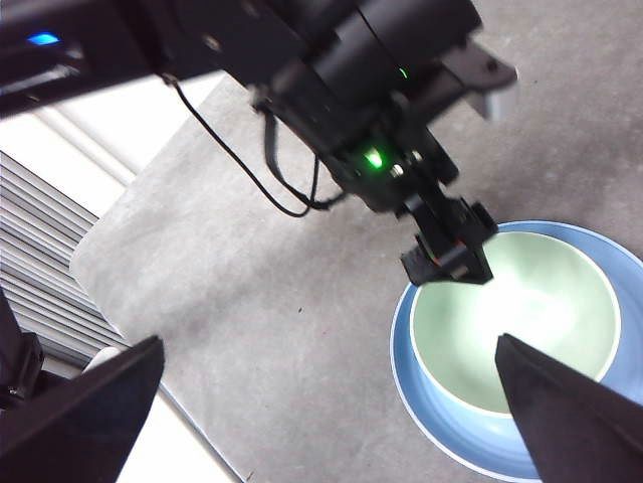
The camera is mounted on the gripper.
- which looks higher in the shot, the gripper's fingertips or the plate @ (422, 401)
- The gripper's fingertips
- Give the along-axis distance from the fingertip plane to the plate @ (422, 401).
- 7.1 inches
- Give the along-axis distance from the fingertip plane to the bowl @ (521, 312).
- 8.6 inches
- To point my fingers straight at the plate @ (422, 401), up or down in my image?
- Down
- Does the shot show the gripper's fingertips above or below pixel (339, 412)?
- Above
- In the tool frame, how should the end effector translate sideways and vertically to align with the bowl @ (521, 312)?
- Right by 6.1 inches, down by 4.6 inches
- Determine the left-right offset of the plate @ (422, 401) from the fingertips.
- Right by 2.8 inches
